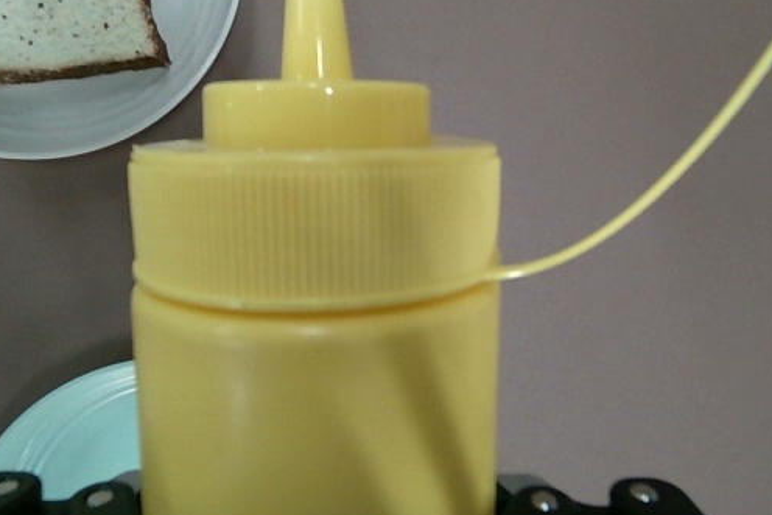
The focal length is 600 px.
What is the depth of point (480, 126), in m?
0.33
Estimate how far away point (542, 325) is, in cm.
34.2
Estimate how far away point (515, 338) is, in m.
0.34
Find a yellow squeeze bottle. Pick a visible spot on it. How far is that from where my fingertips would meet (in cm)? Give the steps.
Where the fingertips would meet: at (345, 436), depth ≈ 16.4 cm
Yellow squeeze bottle: at (316, 304), depth ≈ 7.5 cm
Ahead = object depth − fingertip depth = 7.5 − 16.4 = -8.9 cm
Right of the fingertips ≈ 0.2 cm
Down from the fingertips ≈ -4.9 cm
Total distance = √(ahead² + right² + down²) = √((-8.9)² + 0.2² + (-4.9)²) = 10.2 cm
